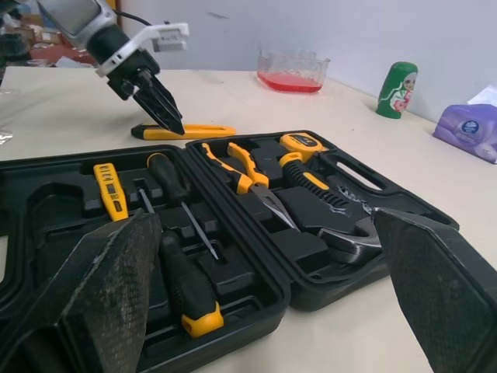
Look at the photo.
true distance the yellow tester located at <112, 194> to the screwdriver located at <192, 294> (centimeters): 13.0
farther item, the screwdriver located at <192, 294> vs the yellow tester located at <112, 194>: yellow tester
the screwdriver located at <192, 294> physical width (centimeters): 2.3
